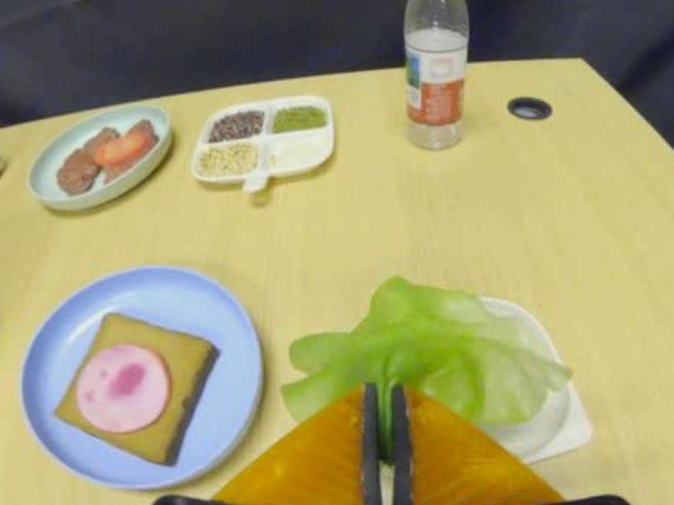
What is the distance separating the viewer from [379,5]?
2.180 ft

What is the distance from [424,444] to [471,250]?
297 mm

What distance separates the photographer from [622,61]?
2.296ft

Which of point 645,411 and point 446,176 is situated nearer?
point 645,411

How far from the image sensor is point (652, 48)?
65.5 cm

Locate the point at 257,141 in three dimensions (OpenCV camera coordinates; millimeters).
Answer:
(-93, -142, 517)

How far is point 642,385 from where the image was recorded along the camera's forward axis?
27.2 cm

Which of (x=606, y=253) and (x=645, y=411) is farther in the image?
(x=606, y=253)

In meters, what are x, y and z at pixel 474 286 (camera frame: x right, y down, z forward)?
(0.108, 0.033, 0.362)

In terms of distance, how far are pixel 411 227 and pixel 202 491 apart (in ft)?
1.01

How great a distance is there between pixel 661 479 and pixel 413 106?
449 millimetres

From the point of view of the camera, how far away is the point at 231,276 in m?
0.40

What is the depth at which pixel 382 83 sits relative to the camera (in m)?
0.61

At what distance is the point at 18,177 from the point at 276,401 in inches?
21.23

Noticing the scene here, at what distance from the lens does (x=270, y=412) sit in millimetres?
308

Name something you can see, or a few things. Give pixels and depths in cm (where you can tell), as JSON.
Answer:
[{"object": "bread", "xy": [137, 388], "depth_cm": 29.1}, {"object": "white tray", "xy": [557, 421], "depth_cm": 24.9}, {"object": "leafy greens", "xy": [427, 350]}]

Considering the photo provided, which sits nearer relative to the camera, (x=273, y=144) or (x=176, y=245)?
(x=176, y=245)

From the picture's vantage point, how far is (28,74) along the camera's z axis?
0.68 m
